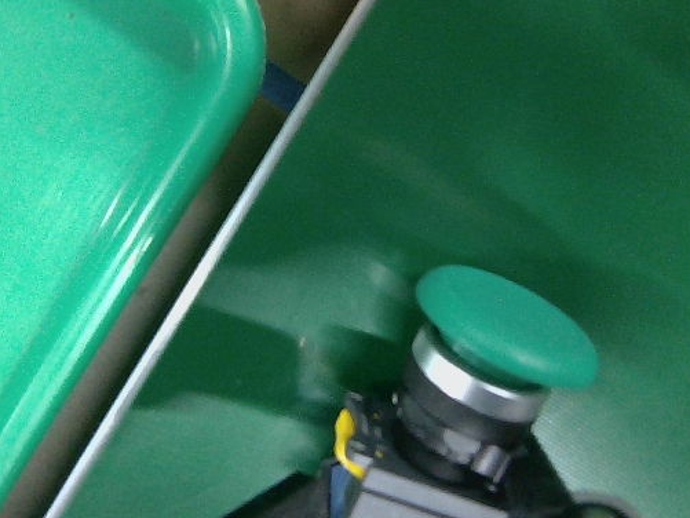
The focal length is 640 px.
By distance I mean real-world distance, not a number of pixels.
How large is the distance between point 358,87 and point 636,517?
3.69 inches

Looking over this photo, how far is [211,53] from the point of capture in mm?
166

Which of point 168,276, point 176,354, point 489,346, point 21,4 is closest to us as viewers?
point 489,346

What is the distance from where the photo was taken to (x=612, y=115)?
0.13 meters

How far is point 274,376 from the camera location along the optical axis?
14.6 centimetres

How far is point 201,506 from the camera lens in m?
0.16

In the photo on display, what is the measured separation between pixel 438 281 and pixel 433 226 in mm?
12

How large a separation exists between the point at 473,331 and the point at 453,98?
47 mm

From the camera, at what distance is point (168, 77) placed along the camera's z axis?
18.5 centimetres

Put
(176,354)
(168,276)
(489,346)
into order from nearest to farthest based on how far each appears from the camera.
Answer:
(489,346), (176,354), (168,276)

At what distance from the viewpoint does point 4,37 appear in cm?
18.1

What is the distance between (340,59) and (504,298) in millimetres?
59

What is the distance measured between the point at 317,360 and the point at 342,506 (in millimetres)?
33

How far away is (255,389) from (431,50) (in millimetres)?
83

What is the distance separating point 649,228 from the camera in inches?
5.42

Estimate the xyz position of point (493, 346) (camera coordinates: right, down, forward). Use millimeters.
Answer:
(28, 16, 121)

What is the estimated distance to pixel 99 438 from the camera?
15.0 centimetres

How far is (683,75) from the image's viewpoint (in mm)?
129

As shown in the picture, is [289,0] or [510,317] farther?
[289,0]

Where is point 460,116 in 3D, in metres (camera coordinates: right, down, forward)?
(0.024, -0.029, 0.130)

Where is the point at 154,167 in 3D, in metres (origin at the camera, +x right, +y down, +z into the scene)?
(-0.053, -0.026, 0.178)

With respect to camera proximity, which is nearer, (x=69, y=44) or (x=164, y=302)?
(x=69, y=44)
